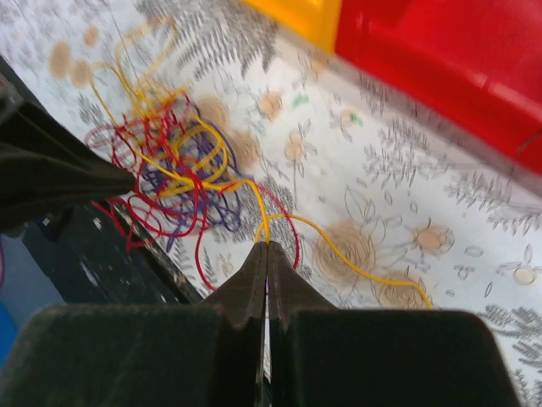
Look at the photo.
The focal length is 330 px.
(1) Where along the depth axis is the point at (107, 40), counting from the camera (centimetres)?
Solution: 31.5 cm.
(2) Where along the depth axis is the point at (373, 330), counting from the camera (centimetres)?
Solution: 3.2 cm.
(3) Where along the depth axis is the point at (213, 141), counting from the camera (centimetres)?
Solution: 26.1 cm.
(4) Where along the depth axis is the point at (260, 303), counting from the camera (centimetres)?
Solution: 8.2 cm.
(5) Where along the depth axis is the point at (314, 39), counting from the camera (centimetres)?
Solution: 18.8 cm.
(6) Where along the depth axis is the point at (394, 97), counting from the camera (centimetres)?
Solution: 20.0 cm.
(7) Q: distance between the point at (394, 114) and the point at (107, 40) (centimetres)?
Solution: That's roughly 27.8 cm.
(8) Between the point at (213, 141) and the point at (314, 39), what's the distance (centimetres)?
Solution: I get 11.0 cm.
